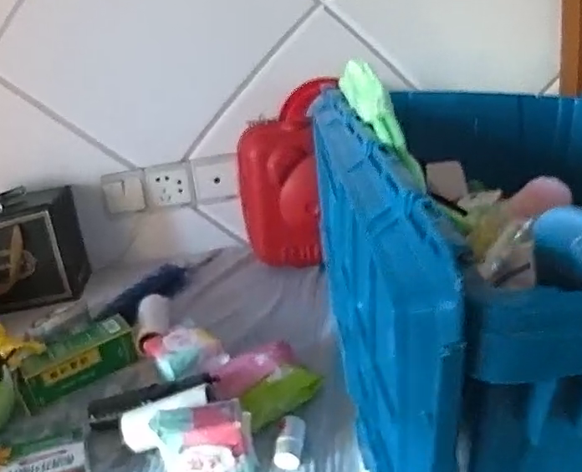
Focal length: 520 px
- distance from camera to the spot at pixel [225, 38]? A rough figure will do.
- It's about 82 cm away.
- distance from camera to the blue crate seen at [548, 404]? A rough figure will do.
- It's about 18 cm away.
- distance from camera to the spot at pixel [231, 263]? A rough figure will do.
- It's about 89 cm away.
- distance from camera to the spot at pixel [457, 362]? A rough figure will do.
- It's about 17 cm away.
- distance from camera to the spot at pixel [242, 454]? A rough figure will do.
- It's about 44 cm away.
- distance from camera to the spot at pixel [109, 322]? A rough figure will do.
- It's about 65 cm away.
